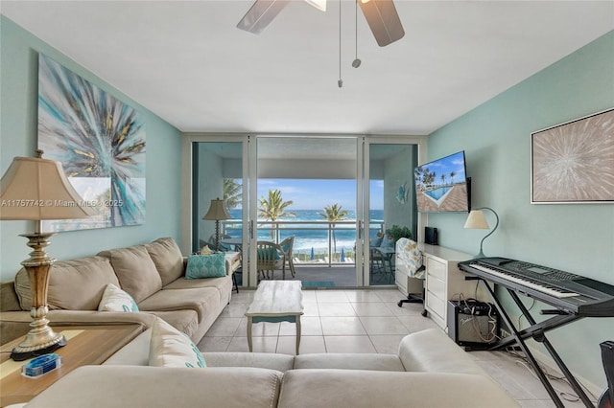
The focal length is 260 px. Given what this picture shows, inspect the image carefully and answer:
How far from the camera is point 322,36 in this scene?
1.87 m

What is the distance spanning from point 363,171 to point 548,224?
8.37ft

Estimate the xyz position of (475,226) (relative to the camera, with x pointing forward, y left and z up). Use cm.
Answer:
(275, -179, -24)

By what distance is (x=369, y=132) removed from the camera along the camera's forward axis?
4238mm

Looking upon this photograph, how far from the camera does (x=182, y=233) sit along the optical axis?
14.2 ft

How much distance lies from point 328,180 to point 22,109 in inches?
173

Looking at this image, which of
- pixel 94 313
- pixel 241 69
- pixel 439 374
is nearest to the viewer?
pixel 439 374

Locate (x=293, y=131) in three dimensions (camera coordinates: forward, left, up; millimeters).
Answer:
(4191, 225, 1171)

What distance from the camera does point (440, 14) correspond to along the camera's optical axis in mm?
1635

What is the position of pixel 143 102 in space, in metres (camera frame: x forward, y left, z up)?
(3.05, 1.92, 1.20)

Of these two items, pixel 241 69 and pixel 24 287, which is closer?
pixel 24 287

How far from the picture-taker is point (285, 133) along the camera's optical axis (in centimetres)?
425

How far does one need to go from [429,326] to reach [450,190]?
1.68 metres

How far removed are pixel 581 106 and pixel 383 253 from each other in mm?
3070

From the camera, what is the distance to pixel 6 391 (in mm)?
1011

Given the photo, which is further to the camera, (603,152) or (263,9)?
(603,152)

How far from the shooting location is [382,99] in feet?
9.53

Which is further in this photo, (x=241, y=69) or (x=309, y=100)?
(x=309, y=100)

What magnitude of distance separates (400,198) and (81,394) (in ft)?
14.6

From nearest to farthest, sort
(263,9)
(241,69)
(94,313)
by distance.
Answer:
(263,9) → (94,313) → (241,69)

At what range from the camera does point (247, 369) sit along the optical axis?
83 cm

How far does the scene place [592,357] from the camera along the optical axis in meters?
1.87

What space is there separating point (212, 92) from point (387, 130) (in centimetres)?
267
